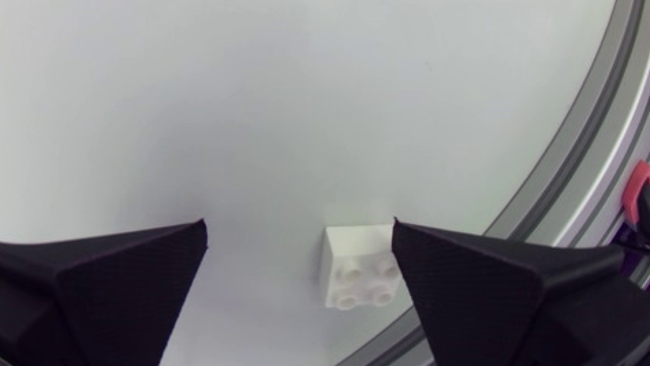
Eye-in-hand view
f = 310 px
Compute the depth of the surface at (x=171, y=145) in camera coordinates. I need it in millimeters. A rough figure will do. 104 mm
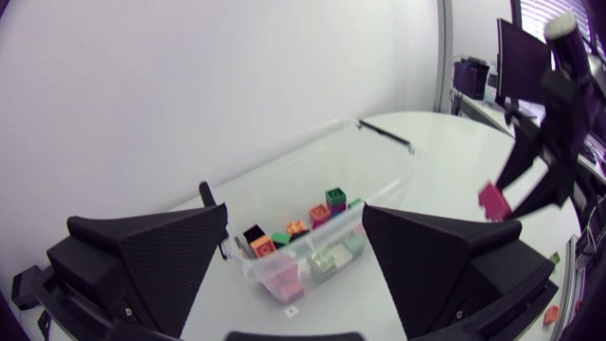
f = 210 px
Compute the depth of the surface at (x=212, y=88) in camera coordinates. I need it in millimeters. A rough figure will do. 459 mm
